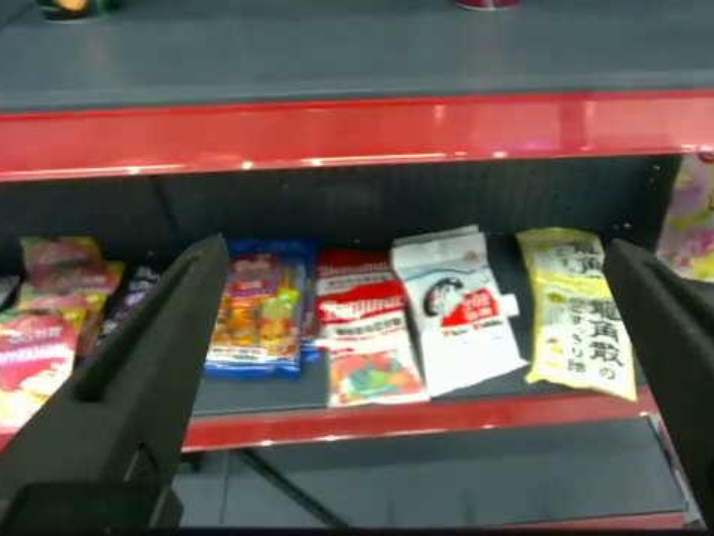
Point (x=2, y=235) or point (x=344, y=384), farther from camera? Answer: Point (x=2, y=235).
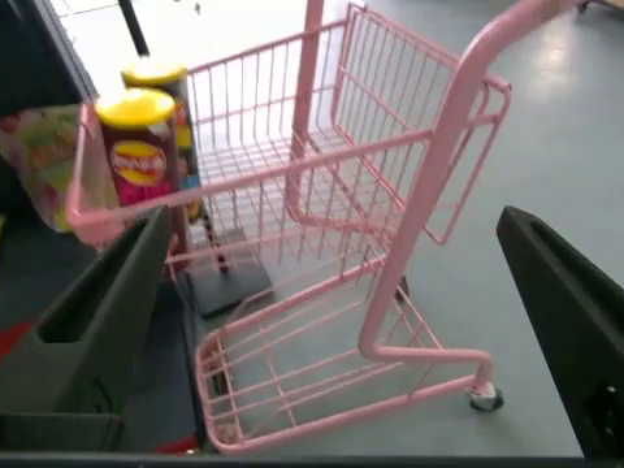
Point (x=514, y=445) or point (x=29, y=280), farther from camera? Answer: Point (x=514, y=445).
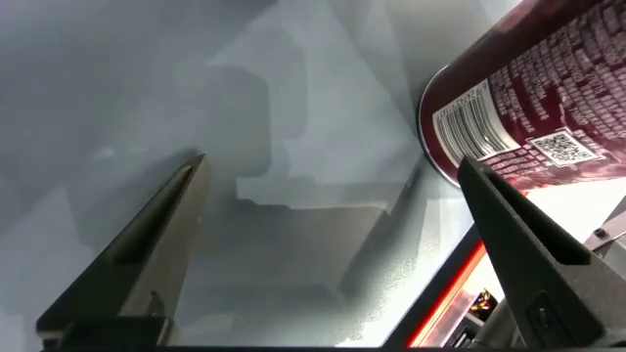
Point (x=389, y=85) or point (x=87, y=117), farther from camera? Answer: Point (x=389, y=85).
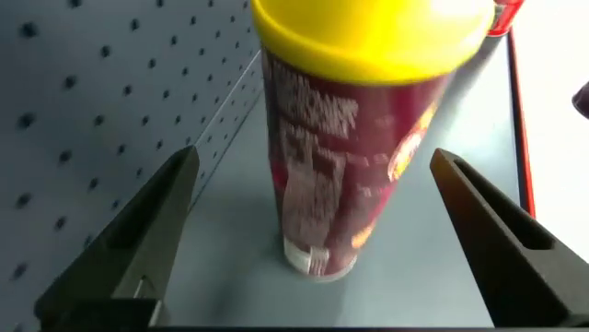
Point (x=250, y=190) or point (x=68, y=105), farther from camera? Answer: Point (x=250, y=190).
